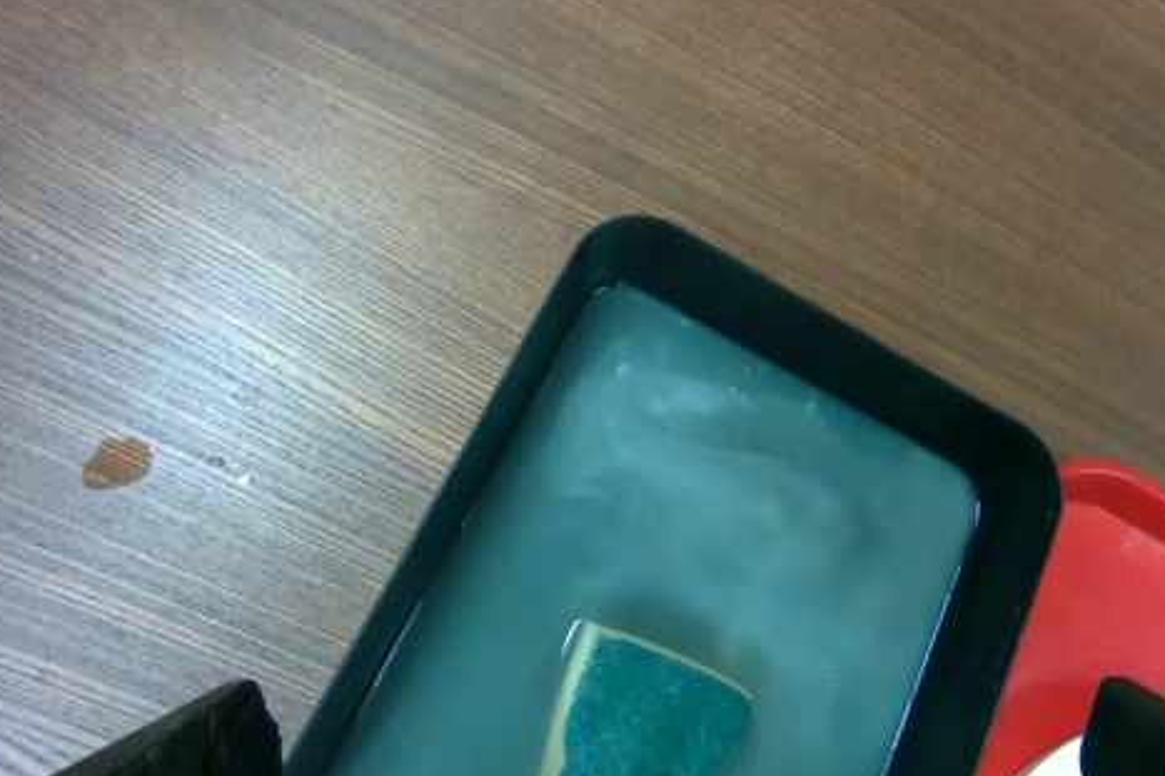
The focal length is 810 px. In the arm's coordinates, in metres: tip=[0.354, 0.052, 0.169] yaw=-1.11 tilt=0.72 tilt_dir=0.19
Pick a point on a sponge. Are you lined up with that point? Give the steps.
Sponge: at (629, 734)
Going straight down, the gripper lands at: (552, 664)
Gap right in the image ≈ 0.021 m
Gap up in the image ≈ -0.018 m
Image right, in the arm's axes = (cos(yaw), sin(yaw)) = (cos(-1.11), sin(-1.11)) = (0.445, -0.896)
Image up, in the arm's axes = (-sin(yaw), cos(yaw)) = (0.896, 0.445)
Move = gap right × image right + gap up × image up = 0.021 × (0.445, -0.896) + (-0.018) × (0.896, 0.445) = (-0.007, -0.027) m
Target = tip + move = (0.354, 0.052) + (-0.007, -0.027) = (0.347, 0.025) m
Length of the move = √((-0.007)² + (-0.027)²) = 0.028 m
Lined up (within 0.02 m)? 0.028 ≥ 0.02, so no
